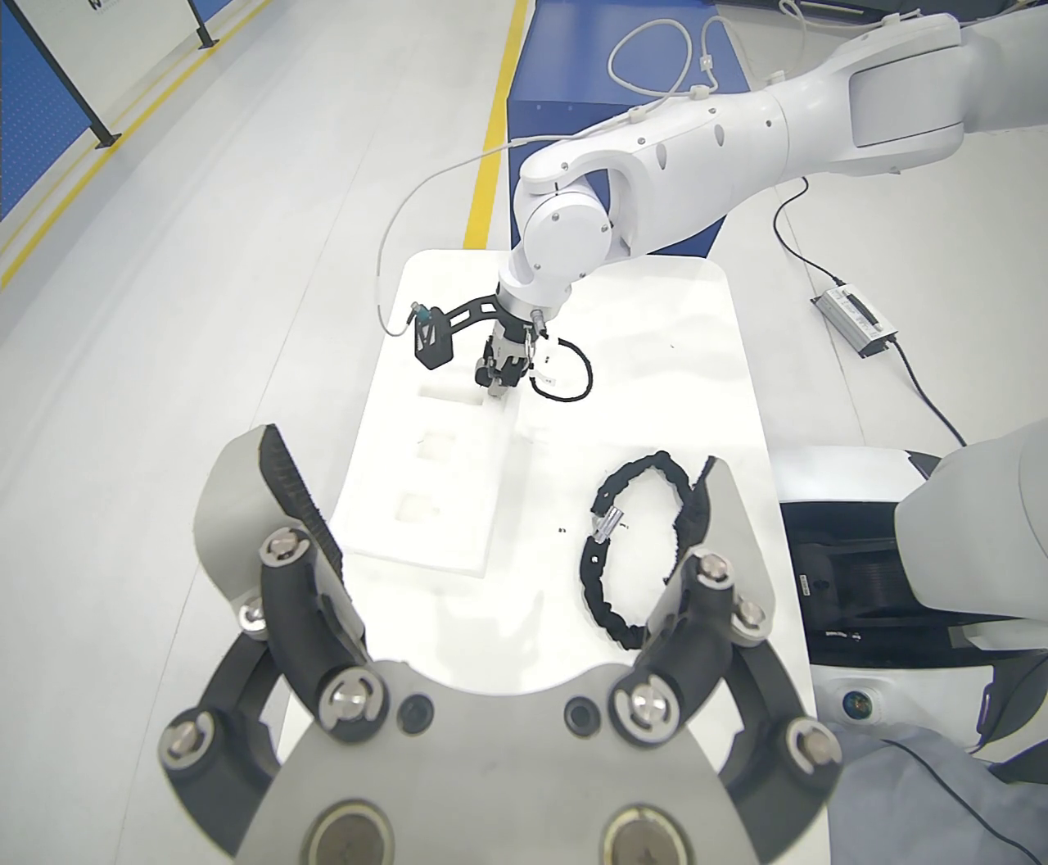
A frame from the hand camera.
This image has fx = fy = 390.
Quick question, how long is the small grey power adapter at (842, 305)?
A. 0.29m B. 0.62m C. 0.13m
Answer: A
